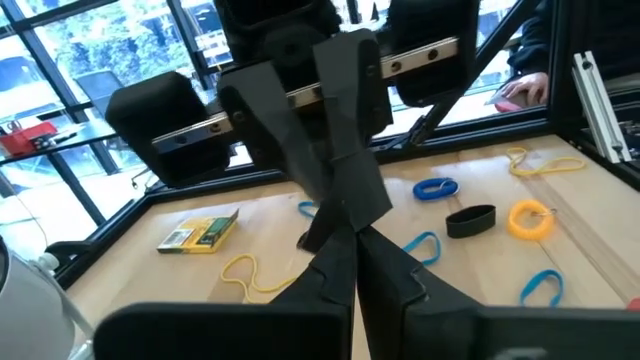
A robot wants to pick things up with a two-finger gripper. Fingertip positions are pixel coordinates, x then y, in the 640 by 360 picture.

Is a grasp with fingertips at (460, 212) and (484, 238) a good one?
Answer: Yes

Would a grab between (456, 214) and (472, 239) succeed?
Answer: Yes

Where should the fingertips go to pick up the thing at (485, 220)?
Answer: [[455, 209], [490, 242]]

